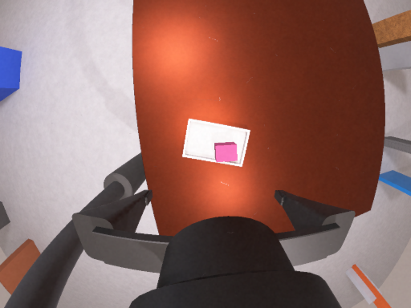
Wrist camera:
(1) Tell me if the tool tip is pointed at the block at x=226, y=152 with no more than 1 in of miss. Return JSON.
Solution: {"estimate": false}
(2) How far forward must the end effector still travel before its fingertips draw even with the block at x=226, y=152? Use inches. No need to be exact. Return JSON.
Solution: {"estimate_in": 10}
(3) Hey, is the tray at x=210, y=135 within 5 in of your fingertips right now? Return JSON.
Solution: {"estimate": false}
